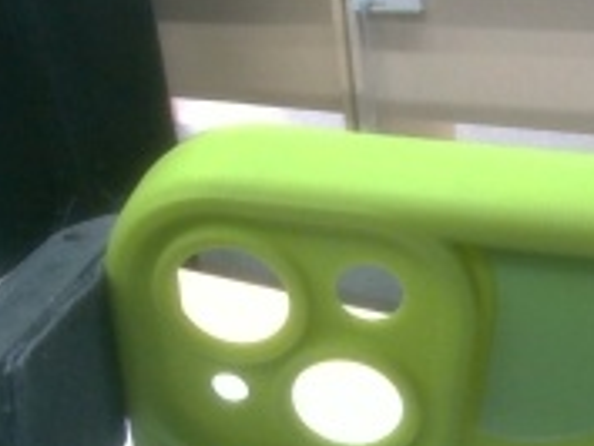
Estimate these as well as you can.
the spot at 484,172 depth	8 cm
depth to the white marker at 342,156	Can't see any white marker
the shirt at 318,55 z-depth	Not in frame
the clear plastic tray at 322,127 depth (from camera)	No clear plastic tray visible
